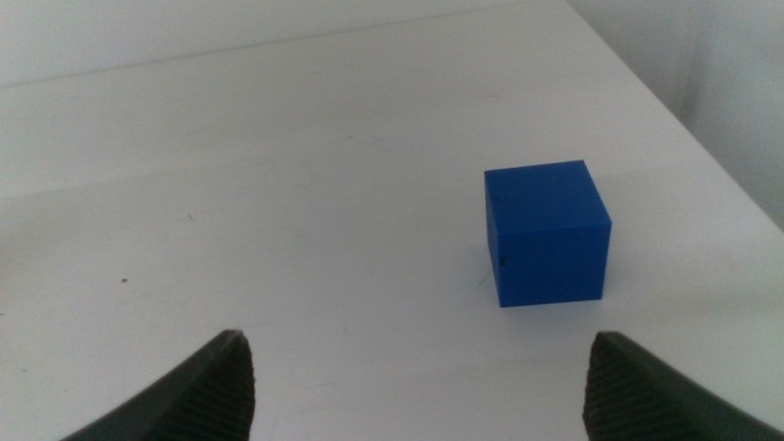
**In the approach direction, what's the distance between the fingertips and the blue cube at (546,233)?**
13.1cm

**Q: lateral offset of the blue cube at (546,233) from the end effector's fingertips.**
6.2cm to the right

